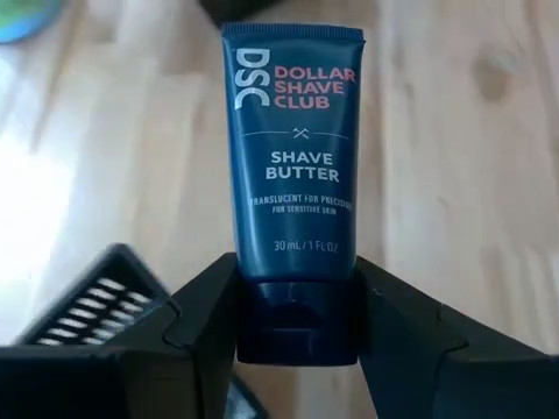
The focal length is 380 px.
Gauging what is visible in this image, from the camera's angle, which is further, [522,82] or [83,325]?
[522,82]

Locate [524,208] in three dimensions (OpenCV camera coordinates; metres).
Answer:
(0.130, 0.000, 0.207)

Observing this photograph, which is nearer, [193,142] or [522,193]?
[522,193]

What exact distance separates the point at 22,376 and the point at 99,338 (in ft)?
0.615

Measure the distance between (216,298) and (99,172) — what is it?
0.770ft

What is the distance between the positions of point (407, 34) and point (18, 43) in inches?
14.06

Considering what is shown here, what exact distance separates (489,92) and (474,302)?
12.9 cm

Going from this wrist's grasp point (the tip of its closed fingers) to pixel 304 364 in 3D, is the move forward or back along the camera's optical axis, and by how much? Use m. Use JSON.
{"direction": "back", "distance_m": 0.022}

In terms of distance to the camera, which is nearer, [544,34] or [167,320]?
[167,320]

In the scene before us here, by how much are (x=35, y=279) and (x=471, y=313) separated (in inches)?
10.57

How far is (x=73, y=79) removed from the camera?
0.317 m

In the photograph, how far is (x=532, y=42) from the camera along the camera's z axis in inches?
9.65

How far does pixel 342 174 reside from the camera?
10.1 centimetres

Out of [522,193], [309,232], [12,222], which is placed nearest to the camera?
[309,232]

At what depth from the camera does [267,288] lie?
0.090 m

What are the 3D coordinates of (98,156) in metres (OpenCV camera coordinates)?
(-0.137, -0.040, 0.278)

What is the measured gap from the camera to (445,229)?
21.1 cm

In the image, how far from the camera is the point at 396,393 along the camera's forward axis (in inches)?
2.91

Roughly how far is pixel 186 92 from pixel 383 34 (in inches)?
5.86

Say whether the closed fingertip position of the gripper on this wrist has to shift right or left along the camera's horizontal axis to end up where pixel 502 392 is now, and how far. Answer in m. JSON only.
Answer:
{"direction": "right", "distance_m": 0.024}

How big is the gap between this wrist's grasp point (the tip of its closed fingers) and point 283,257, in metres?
0.021

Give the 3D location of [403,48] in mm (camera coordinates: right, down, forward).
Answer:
(84, -110, 262)

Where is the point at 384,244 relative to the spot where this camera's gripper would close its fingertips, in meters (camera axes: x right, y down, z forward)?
(0.055, 0.000, 0.104)

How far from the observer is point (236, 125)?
10.5cm

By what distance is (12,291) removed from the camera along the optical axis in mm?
247

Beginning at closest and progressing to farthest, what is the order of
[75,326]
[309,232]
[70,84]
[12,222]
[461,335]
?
[461,335]
[309,232]
[75,326]
[12,222]
[70,84]

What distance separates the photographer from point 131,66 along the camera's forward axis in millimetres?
308
